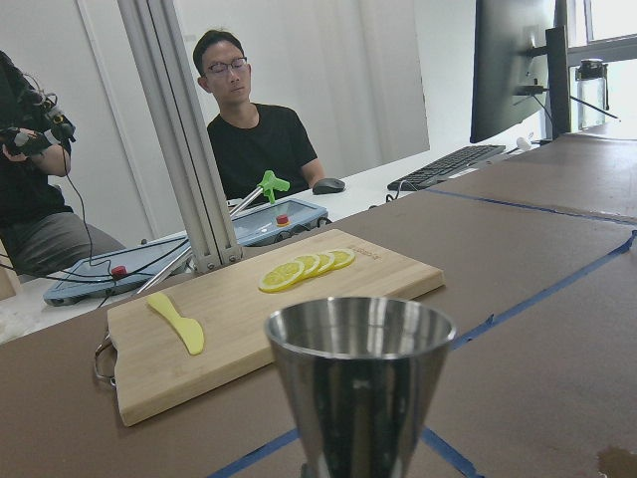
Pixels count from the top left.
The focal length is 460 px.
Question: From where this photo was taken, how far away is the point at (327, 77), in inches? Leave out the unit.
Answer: 112.4

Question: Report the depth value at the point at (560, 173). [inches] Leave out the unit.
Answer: 30.8

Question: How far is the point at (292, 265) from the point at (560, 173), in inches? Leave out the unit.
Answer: 20.3

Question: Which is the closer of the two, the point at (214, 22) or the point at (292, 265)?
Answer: point at (292, 265)

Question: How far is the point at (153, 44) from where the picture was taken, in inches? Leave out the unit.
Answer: 22.5

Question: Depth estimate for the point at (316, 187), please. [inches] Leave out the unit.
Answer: 56.2

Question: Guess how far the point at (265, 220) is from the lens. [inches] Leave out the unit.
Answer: 45.3

